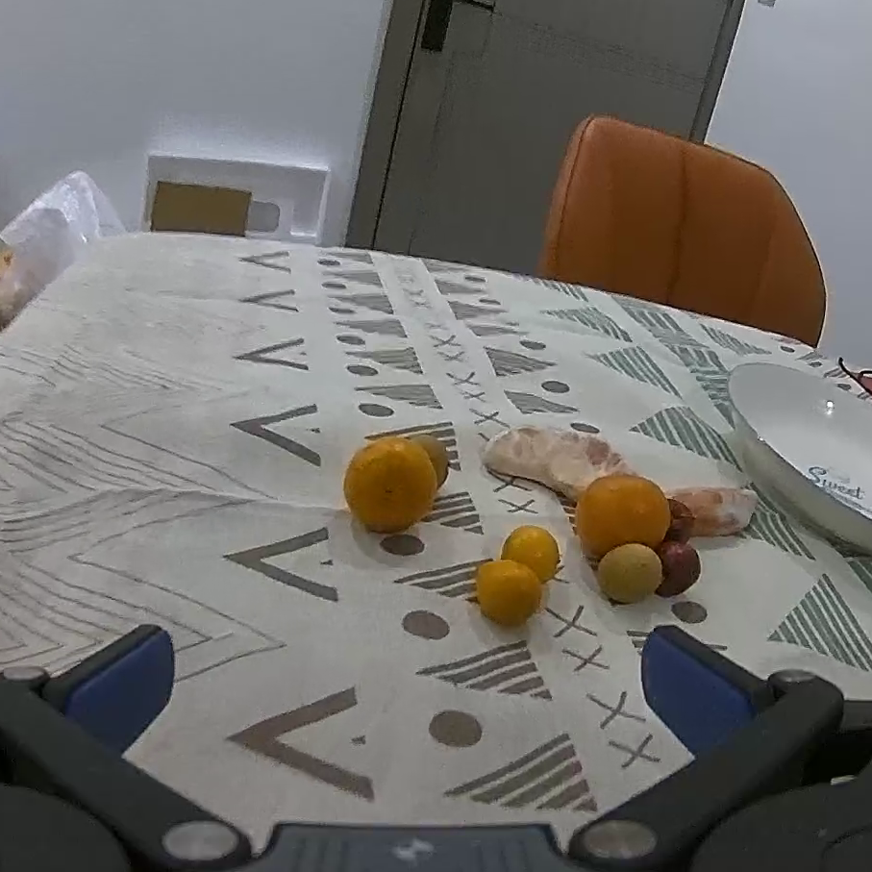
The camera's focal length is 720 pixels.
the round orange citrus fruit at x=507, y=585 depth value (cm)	27
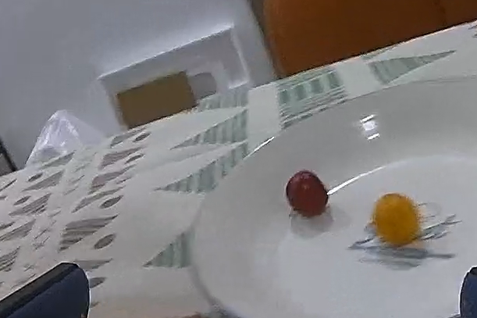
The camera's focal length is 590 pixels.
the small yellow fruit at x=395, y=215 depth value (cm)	27
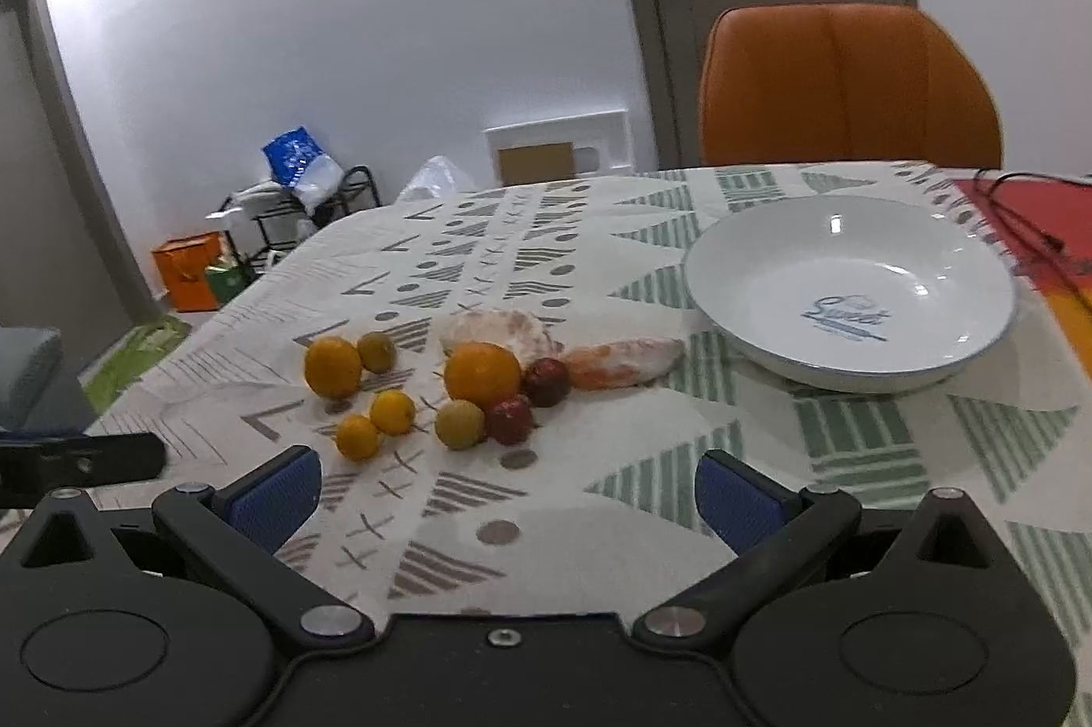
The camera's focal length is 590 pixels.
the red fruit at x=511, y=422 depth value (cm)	29
